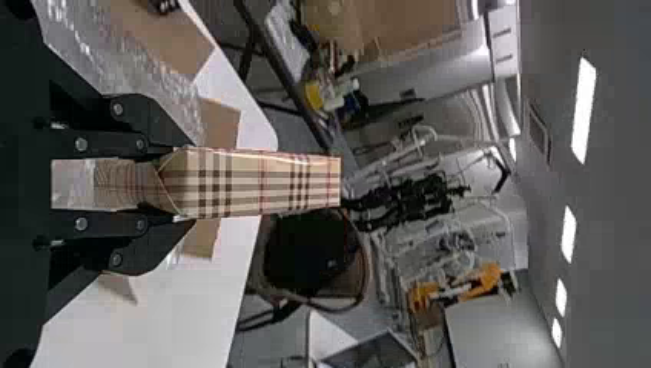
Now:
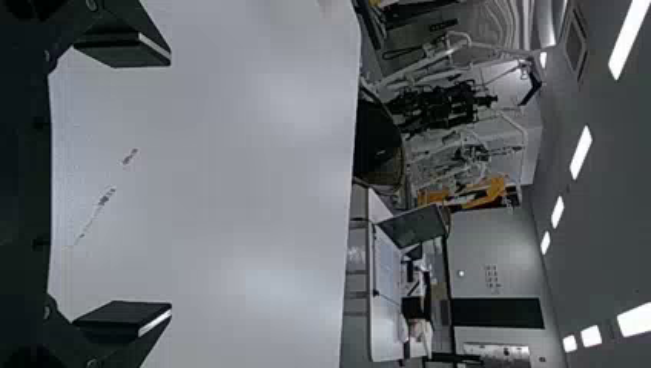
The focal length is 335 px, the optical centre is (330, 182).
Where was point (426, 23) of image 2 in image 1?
[395, 120]
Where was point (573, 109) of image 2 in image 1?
[552, 188]
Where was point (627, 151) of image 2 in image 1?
[613, 231]
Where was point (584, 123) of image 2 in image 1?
[564, 203]
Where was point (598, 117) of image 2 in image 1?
[575, 198]
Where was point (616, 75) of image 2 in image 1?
[581, 160]
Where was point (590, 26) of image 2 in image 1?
[547, 116]
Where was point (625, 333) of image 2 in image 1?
out of view
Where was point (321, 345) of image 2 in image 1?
out of view
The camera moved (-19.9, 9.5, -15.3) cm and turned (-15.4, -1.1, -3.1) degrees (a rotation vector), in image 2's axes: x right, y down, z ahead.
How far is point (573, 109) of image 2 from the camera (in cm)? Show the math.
In image 1: (552, 188)
Lens distortion: small
Corrected for the turn = (552, 188) rotated by (15.4, 1.1, 3.1) degrees = (569, 109)
Disparity in x = 569 - 573 = -4 px, too small to triangulate
Depth by eye ≈ 506.5 cm
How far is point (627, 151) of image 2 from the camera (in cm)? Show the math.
In image 1: (613, 231)
Lens distortion: small
Corrected for the turn = (613, 231) rotated by (15.4, 1.1, 3.1) degrees = (621, 156)
Disparity in x = 621 - 627 = -6 px, too small to triangulate
Depth by eye ≈ 378.7 cm
